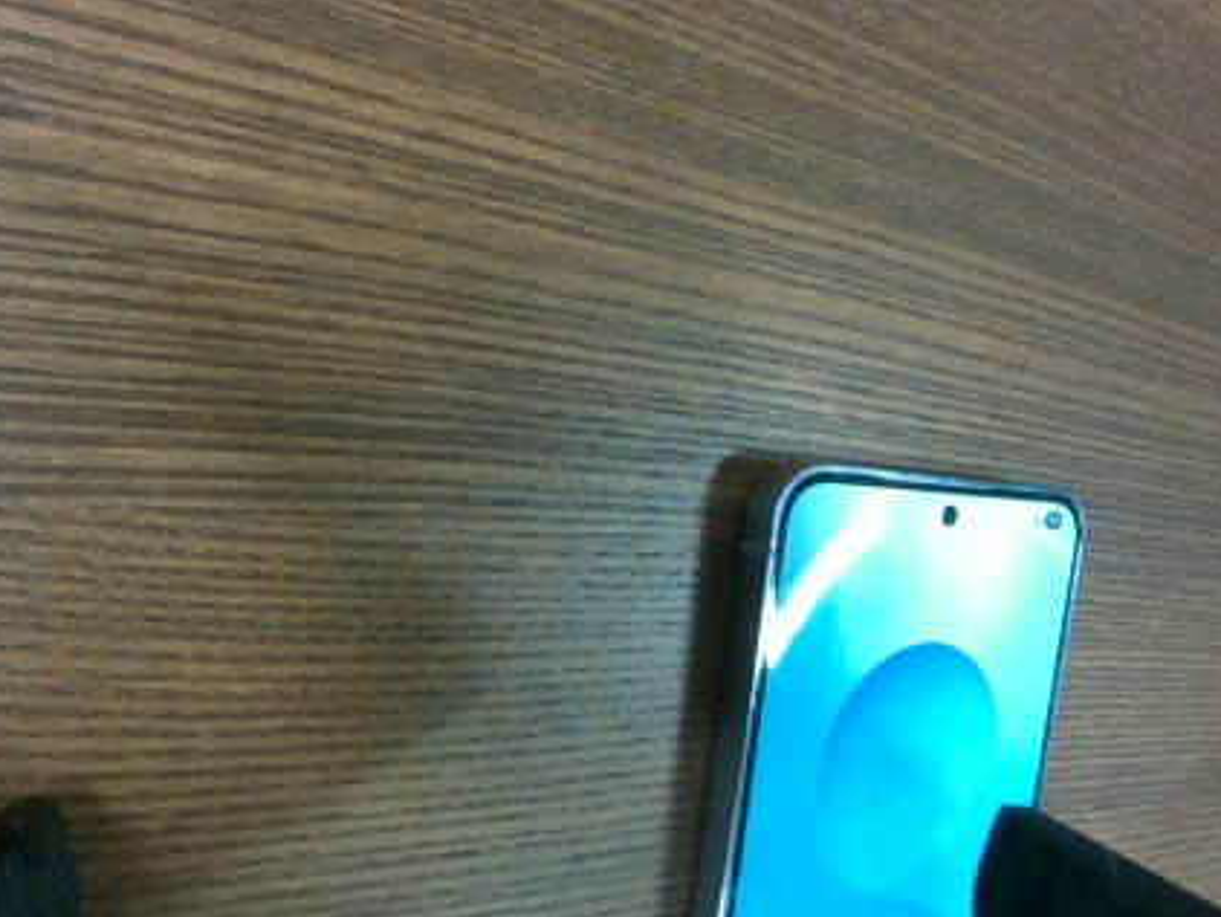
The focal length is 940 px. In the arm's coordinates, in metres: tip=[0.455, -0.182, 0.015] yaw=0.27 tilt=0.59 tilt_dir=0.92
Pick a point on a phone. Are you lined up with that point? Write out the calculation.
Phone: pixel (907, 574)
Spot straight below the gripper: (430, 763)
Error right in the image ~ 0.076 m
Error up in the image ~ 0.020 m
Image right, in the arm's axes = (cos(yaw), sin(yaw)) = (cos(0.27), sin(0.27)) = (0.964, 0.267)
Image up, in the arm's axes = (-sin(yaw), cos(yaw)) = (-0.267, 0.964)
Move = error right * image right + error up * image up = 0.076 * (0.964, 0.267) + 0.020 * (-0.267, 0.964) = (0.068, 0.040) m
Goal = tip + move = (0.455, -0.182) + (0.068, 0.040) = (0.523, -0.142) m
Distance to move = sqrt(0.068**2 + 0.040**2) = 0.079 m
Lined up (within 0.02 m)? 0.079 >= 0.02, so no
